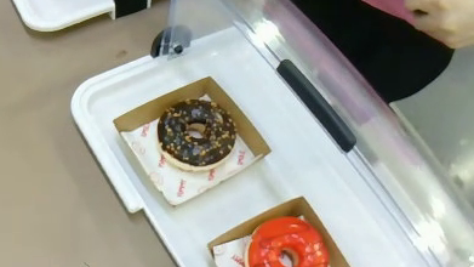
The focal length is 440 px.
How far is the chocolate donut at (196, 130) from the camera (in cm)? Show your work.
True span: about 9.0 cm
Opposite edges: (158, 135), (235, 135)
Span in the image = 235 - 158 = 77 px
Depth = focal length * true span / span in the image = 440 * 9.0 / 77 = 51.4 cm
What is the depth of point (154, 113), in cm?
52.8
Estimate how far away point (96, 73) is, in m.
0.565
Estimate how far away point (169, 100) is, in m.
0.529
